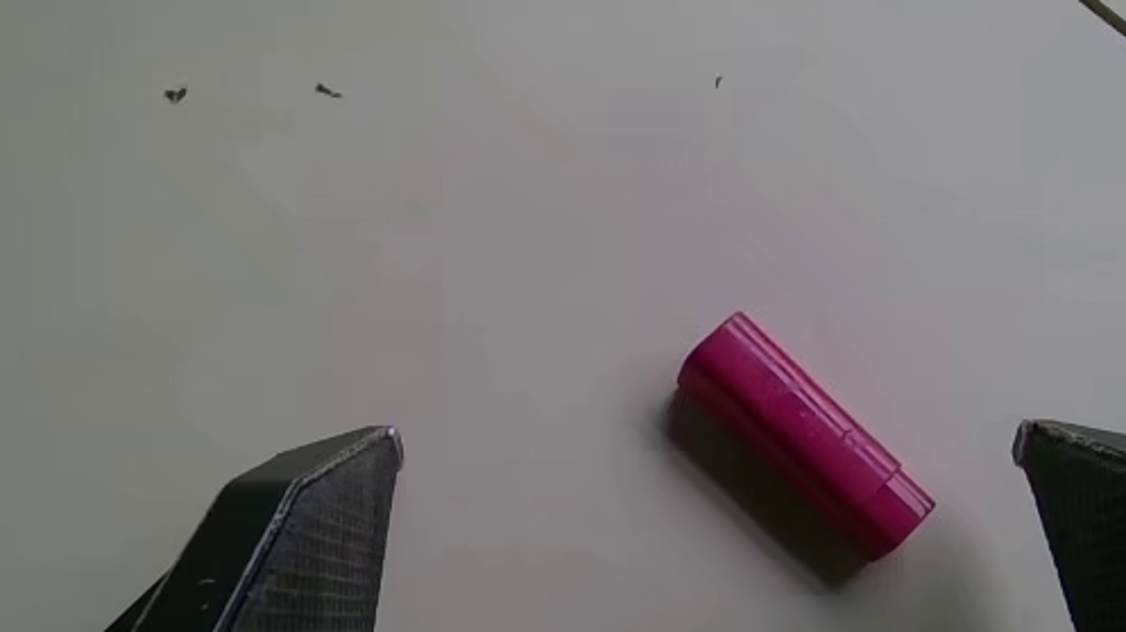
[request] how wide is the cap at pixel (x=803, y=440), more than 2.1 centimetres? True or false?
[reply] False
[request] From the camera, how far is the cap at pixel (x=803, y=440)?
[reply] ~0.104 metres
